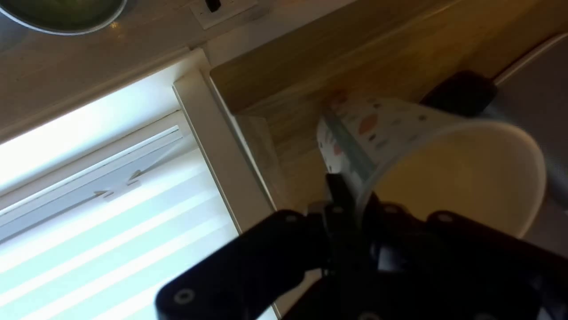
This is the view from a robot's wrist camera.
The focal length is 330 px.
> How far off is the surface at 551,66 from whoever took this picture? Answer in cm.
About 32.5 centimetres from the camera.
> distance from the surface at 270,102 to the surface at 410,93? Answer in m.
0.147 metres or so.
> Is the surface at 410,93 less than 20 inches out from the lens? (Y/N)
Y
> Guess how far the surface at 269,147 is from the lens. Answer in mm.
Maybe 237 millimetres.
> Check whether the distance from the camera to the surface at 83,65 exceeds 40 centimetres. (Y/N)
Y
